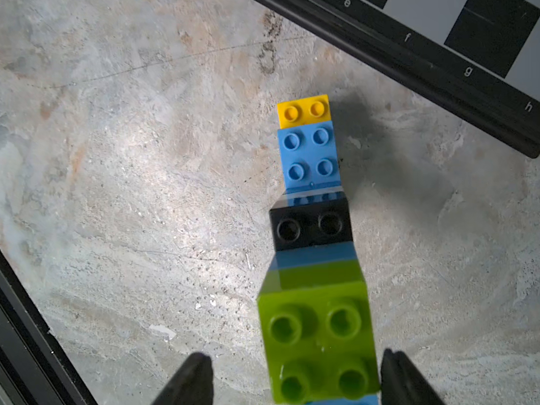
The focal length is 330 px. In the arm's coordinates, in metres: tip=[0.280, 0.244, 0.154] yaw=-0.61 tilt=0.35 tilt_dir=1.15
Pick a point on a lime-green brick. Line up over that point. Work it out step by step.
Lime-green brick: pixel (312, 299)
Spot straight below the gripper: (292, 369)
Error right in the picture ≈ 0.005 m
Error up in the picture ≈ 0.018 m
Picture right, in the arm's axes = (cos(yaw), sin(yaw)) = (cos(-0.61), sin(-0.61)) = (0.820, -0.573)
Picture up, in the arm's axes = (-sin(yaw), cos(yaw)) = (0.573, 0.820)
Move = error right × picture right + error up × picture up = 0.005 × (0.820, -0.573) + 0.018 × (0.573, 0.820) = (0.014, 0.012) m
Goal = tip + move = (0.280, 0.244) + (0.014, 0.012) = (0.294, 0.256) m
Length of the move = √(0.014² + 0.012²) = 0.018 m
Lined up already (within 0.02 m)? 0.018 < 0.02, so yes
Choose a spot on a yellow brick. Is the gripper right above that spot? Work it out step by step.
Yellow brick: pixel (305, 111)
Spot straight below the gripper: (292, 369)
Error right in the picture ≈ 0.000 m
Error up in the picture ≈ 0.075 m
Picture right, in the arm's axes = (cos(yaw), sin(yaw)) = (cos(-0.61), sin(-0.61)) = (0.820, -0.573)
Picture up, in the arm's axes = (-sin(yaw), cos(yaw)) = (0.573, 0.820)
Move = error right × picture right + error up × picture up = 0.000 × (0.820, -0.573) + 0.075 × (0.573, 0.820) = (0.043, 0.061) m
Goal = tip + move = (0.280, 0.244) + (0.043, 0.061) = (0.323, 0.305) m
Length of the move = √(0.043² + 0.061²) = 0.075 m
Lined up (within 0.02 m)? 0.075 ≥ 0.02, so no
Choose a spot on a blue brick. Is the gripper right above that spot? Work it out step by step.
Blue brick: pixel (305, 144)
Spot straight below the gripper: (292, 369)
Error right in the picture ≈ 0.001 m
Error up in the picture ≈ 0.058 m
Picture right, in the arm's axes = (cos(yaw), sin(yaw)) = (cos(-0.61), sin(-0.61)) = (0.820, -0.573)
Picture up, in the arm's axes = (-sin(yaw), cos(yaw)) = (0.573, 0.820)
Move = error right × picture right + error up × picture up = 0.001 × (0.820, -0.573) + 0.058 × (0.573, 0.820) = (0.034, 0.047) m
Goal = tip + move = (0.280, 0.244) + (0.034, 0.047) = (0.314, 0.291) m
Length of the move = √(0.034² + 0.047²) = 0.058 m
Lined up (within 0.02 m)? 0.058 ≥ 0.02, so no
